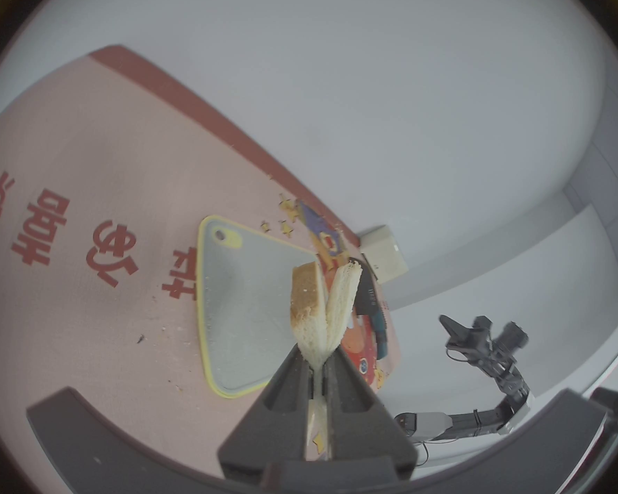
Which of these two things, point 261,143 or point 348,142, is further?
point 348,142

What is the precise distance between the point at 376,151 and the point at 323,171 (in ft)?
0.600

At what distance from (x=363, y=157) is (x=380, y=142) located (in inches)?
2.87

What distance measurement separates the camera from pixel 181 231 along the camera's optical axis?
0.196m

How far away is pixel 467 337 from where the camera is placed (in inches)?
10.71

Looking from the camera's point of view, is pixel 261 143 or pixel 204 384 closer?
pixel 204 384

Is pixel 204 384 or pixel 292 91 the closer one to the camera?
pixel 204 384

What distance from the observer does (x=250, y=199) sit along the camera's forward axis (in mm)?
354

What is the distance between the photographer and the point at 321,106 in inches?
14.65

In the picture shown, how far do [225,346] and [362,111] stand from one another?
0.570 metres

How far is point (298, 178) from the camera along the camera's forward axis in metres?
0.547

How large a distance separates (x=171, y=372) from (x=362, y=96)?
607mm

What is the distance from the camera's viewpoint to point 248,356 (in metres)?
0.190

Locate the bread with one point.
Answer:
(320, 310)

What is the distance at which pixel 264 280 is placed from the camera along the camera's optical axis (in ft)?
0.922

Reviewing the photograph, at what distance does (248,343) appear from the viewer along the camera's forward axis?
0.659 feet

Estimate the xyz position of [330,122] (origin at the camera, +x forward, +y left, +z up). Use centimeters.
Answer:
(41.3, -5.3, 32.5)

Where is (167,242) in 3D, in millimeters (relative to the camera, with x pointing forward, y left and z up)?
(175, 161, 6)
